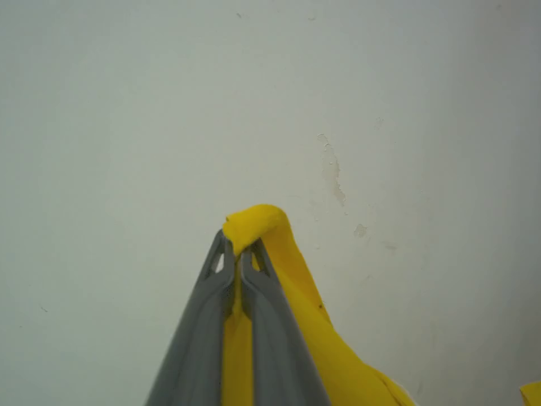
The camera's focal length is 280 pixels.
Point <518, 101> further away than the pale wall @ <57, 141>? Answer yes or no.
Yes.
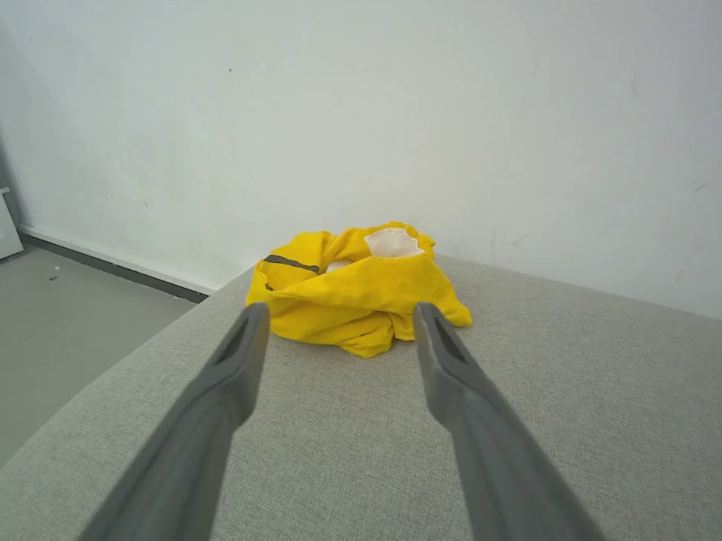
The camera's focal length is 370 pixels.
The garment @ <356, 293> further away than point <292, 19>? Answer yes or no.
No.
